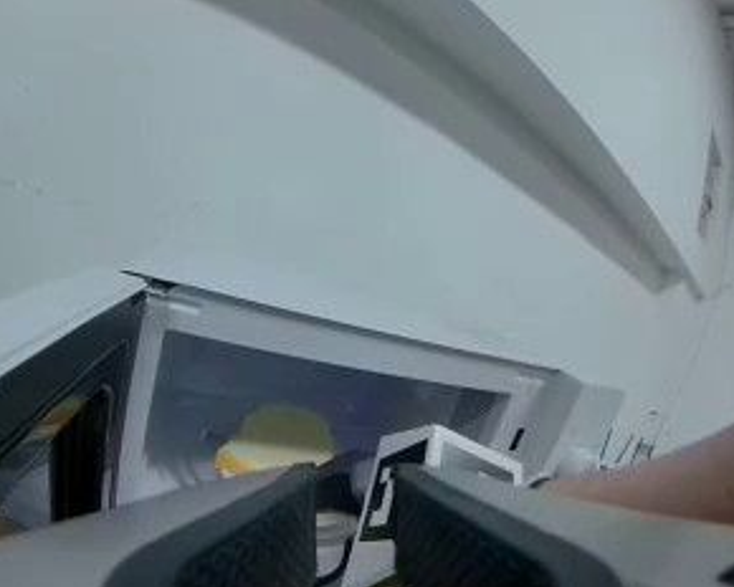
- the surface at (x=79, y=82) depth: 16 in
- depth of the surface at (x=330, y=438): 16 in
- camera depth of the surface at (x=707, y=198): 65 in
